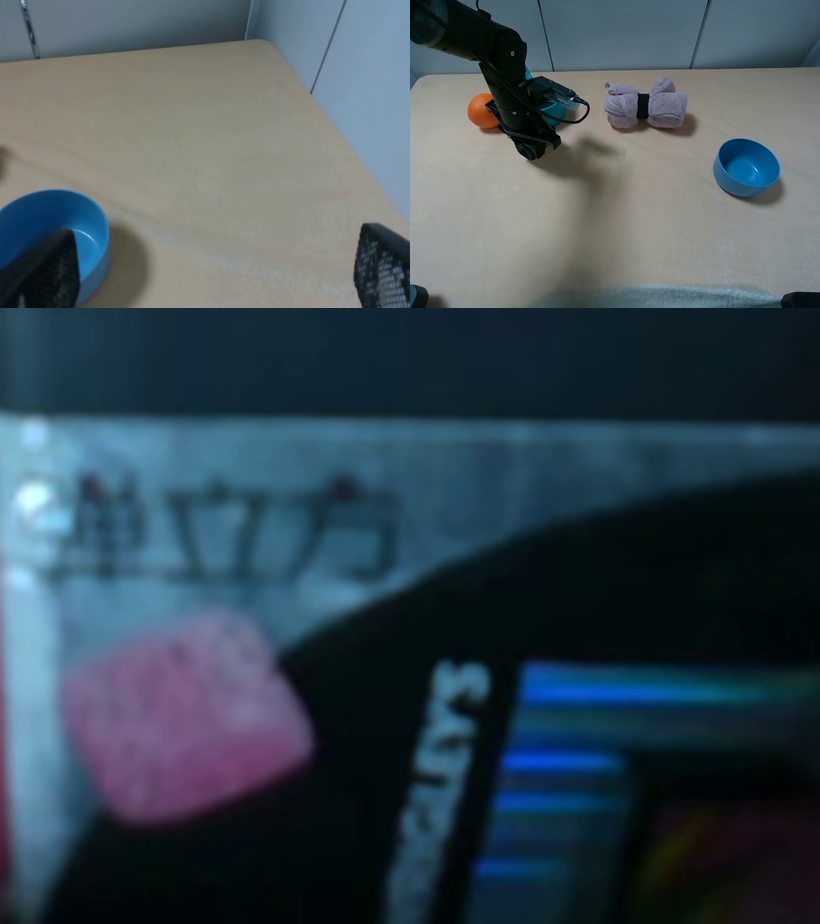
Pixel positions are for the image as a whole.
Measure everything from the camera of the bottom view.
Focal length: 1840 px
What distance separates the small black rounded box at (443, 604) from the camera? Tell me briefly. Roughly 7.0 cm.
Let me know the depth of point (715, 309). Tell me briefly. That's 6.6 cm.
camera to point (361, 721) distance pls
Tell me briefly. Around 7.2 cm.
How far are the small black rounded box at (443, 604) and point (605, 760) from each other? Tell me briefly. About 1.0 cm, straight-line.
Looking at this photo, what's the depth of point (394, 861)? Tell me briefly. I'd say 7.6 cm.
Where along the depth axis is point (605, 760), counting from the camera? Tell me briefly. Depth: 7.4 cm.
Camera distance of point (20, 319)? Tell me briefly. Looks like 6.4 cm.
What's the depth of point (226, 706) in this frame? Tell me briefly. Roughly 7.2 cm.
